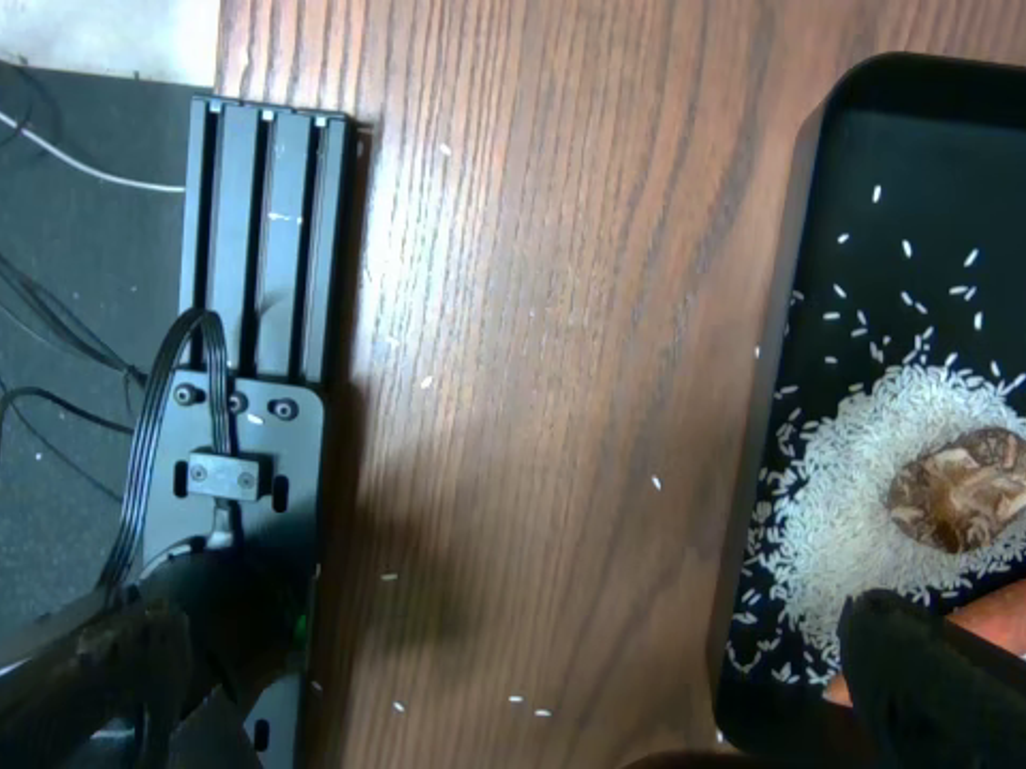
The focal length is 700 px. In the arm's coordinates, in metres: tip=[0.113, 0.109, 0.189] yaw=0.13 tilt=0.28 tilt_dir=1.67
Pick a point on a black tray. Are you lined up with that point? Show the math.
Black tray: at (1024, 171)
Spot straight below the gripper: (511, 381)
Offset right in the picture ≈ 0.203 m
Offset up in the picture ≈ 0.087 m
Picture right, in the arm's axes = (cos(yaw), sin(yaw)) = (cos(0.13), sin(0.13)) = (0.992, 0.130)
Picture up, in the arm's axes = (-sin(yaw), cos(yaw)) = (-0.130, 0.992)
Move = offset right × picture right + offset up × picture up = 0.203 × (0.992, 0.130) + 0.087 × (-0.130, 0.992) = (0.190, 0.113) m
New position = tip + move = (0.113, 0.109) + (0.190, 0.113) = (0.303, 0.222) m
Length of the move = √(0.190² + 0.113²) = 0.221 m
Lined up (within 0.02 m)? 0.221 ≥ 0.02, so no
